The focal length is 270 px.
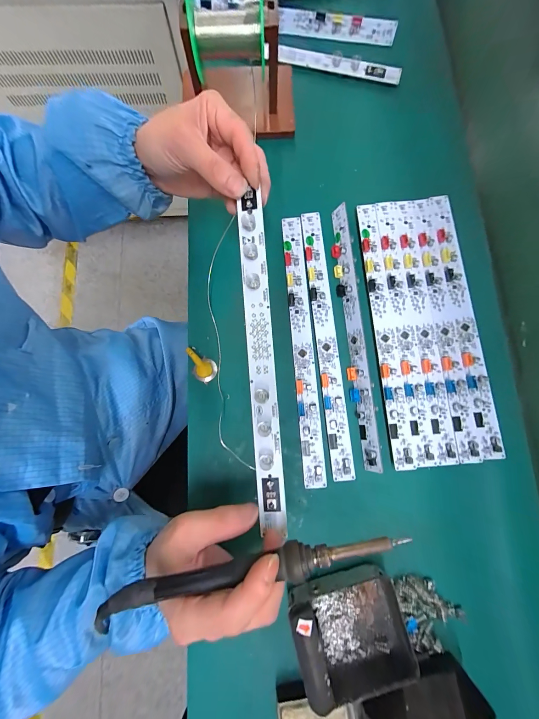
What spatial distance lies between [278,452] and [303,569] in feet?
0.25

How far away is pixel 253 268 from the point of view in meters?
0.23

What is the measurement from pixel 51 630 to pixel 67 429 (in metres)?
0.17

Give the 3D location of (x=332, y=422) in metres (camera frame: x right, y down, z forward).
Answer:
(0.063, 0.063, 0.271)

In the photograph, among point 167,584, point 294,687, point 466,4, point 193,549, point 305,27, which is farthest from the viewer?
point 466,4

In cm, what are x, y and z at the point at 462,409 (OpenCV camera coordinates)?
(19.4, 5.0, 27.1)

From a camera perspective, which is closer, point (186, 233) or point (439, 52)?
point (439, 52)

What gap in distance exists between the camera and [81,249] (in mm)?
1069

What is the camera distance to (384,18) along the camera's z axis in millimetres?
356

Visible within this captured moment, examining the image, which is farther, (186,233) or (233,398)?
(186,233)

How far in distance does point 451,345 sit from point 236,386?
0.760ft

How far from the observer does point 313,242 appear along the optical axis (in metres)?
0.31

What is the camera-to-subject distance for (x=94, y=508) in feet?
1.27

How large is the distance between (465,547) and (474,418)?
13.1 cm

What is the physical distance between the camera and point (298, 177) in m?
0.52

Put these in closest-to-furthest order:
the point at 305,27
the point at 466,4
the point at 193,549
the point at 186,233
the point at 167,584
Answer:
the point at 167,584
the point at 193,549
the point at 305,27
the point at 466,4
the point at 186,233

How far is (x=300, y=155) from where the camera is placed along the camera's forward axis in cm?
48.8

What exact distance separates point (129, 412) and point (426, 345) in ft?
1.32

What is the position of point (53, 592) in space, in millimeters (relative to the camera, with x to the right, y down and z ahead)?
(-201, 217, 251)

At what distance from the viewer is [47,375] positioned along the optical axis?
0.29 m

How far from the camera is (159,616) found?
0.22 metres

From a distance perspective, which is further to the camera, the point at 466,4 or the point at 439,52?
the point at 466,4

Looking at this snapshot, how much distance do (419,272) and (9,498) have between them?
0.44 meters
